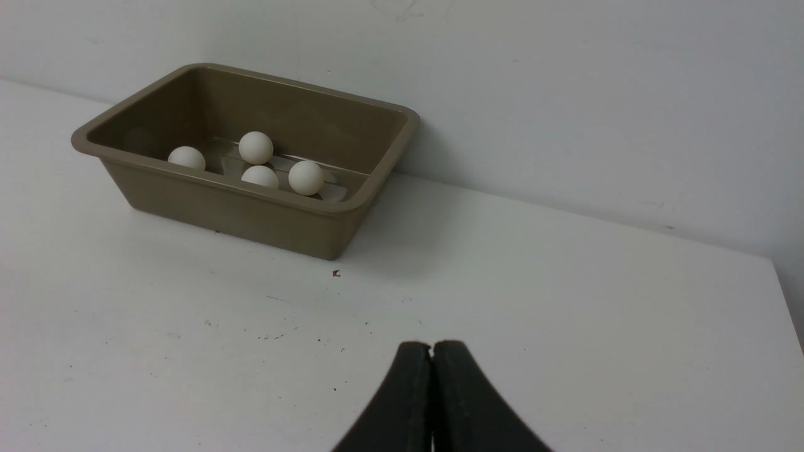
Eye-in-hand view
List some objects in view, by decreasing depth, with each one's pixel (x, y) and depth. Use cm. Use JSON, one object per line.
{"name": "brown plastic bin", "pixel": [169, 147], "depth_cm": 67.8}
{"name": "white ball", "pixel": [255, 147], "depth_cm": 67.4}
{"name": "white ball", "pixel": [184, 156], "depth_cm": 63.8}
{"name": "white ball", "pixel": [305, 177], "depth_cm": 63.8}
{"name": "white ball", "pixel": [261, 175], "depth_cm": 62.8}

